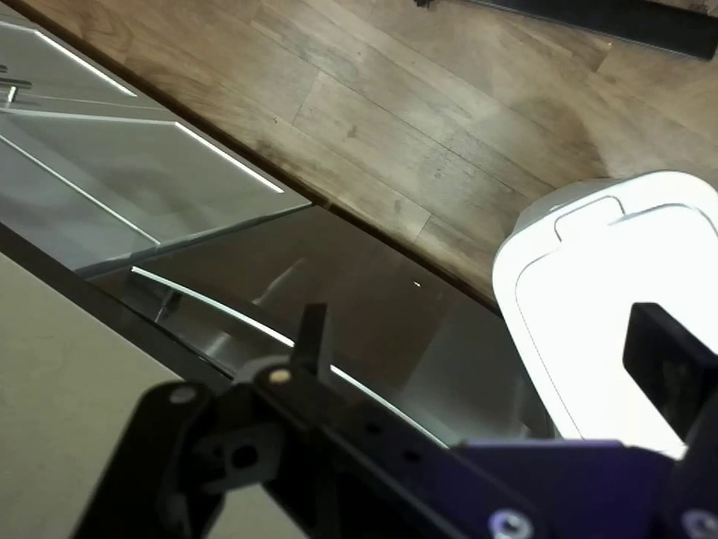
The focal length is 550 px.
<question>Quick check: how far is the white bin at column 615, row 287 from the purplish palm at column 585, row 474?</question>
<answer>69.5 centimetres</answer>
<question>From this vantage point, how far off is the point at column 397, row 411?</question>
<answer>57.0 centimetres</answer>
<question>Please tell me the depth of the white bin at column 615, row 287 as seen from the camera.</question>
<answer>71.4 centimetres</answer>
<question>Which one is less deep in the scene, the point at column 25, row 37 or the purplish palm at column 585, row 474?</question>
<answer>the purplish palm at column 585, row 474</answer>
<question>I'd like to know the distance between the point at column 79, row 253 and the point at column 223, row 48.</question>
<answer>87.6 centimetres</answer>
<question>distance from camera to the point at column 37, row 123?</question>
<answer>94.4 centimetres</answer>
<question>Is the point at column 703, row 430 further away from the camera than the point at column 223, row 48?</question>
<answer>no</answer>
